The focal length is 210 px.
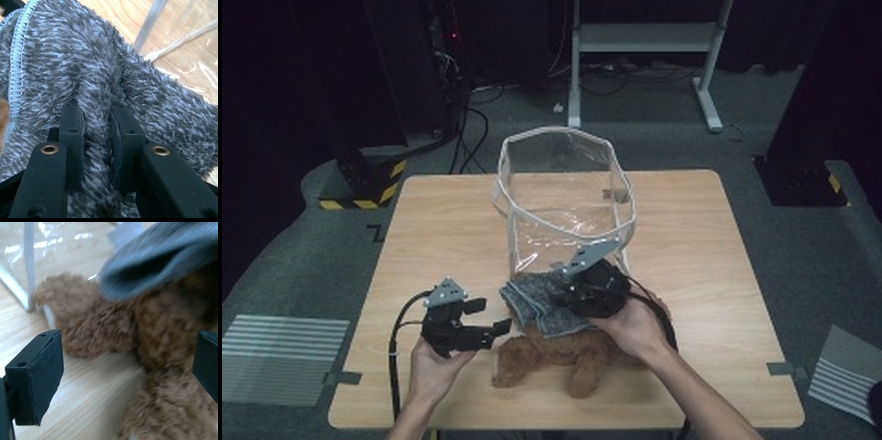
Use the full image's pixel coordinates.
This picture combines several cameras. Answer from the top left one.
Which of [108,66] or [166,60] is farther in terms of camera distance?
[166,60]

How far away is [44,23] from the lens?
10.1cm

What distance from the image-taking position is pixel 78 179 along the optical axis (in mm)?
78

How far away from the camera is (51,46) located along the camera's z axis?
0.099 metres

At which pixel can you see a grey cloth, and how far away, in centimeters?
(98, 67), 10.0 centimeters

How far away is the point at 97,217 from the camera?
8.2 cm

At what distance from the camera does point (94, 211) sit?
8.2cm

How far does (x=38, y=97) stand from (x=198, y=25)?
33.2 cm

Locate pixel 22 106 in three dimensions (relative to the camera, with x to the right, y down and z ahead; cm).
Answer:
(-4.5, -0.1, 10.4)

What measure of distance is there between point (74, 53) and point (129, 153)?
5.3cm

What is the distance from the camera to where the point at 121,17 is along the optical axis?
34.8 cm

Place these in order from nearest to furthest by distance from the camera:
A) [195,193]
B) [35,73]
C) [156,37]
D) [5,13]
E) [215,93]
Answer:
[195,193]
[35,73]
[5,13]
[215,93]
[156,37]

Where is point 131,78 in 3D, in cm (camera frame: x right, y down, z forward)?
(1.2, -1.6, 11.7)

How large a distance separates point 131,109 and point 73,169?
0.169 ft

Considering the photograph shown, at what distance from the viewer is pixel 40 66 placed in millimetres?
99

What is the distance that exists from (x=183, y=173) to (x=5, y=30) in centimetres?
10.8

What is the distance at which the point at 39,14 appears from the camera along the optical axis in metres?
0.101

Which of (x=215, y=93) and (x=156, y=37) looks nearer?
(x=215, y=93)
